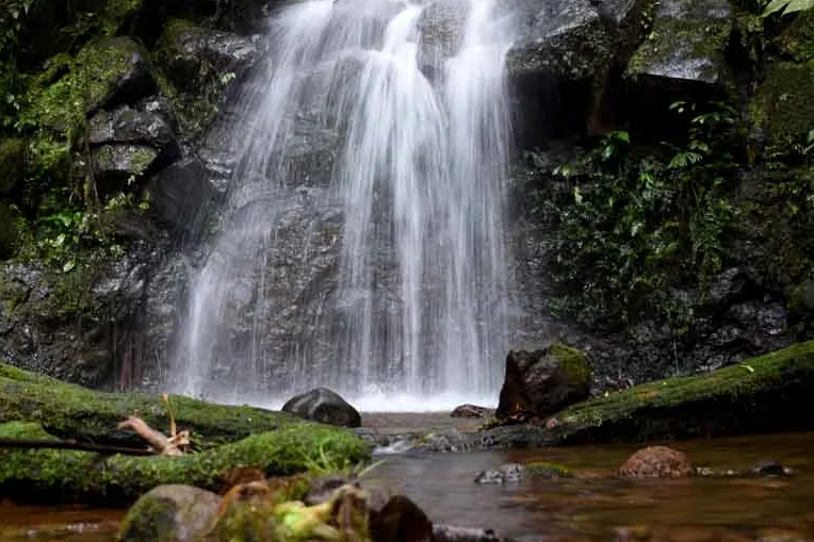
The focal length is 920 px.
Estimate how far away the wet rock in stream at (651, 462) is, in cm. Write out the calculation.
Edges: (619, 467), (693, 467)
Real span ≈ 27.6 cm
Apparent span = 693 - 619 = 74 px
Distance from the camera = focal length * real span / apparent span = 920 * 27.6 / 74 = 343.1 cm
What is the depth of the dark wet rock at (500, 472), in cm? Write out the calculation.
Edges: (474, 478), (527, 471)
Real span ≈ 20.4 cm
Apparent span = sqrt((527 - 474)^2 + (478 - 471)^2) = 53 px
Distance from the camera = focal length * real span / apparent span = 920 * 20.4 / 53 = 354.1 cm
